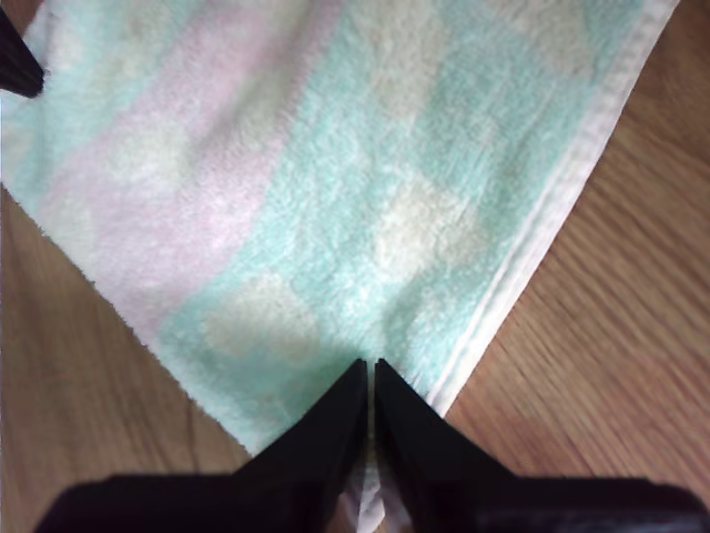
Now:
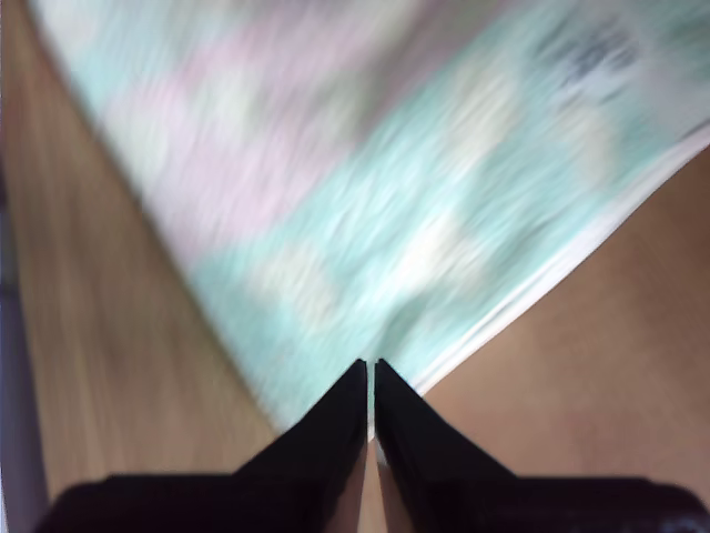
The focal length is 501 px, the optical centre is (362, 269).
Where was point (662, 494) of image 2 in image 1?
on the gripper
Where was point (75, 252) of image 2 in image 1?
out of view
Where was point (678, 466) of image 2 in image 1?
hidden
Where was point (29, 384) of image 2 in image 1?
out of view
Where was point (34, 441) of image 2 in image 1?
out of view
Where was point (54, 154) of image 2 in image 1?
out of view
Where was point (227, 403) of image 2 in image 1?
hidden
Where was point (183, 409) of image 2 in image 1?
hidden
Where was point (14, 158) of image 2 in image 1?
out of view
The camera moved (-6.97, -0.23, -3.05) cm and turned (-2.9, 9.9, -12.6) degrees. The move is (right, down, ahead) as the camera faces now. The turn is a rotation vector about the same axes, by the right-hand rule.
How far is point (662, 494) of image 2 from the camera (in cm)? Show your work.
Same point in image 1: it moves with the camera, so can't triangulate
Depth ~ 5.4 cm
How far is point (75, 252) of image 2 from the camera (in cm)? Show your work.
Same point in image 1: out of view, so can't triangulate
Depth ~ 20.0 cm
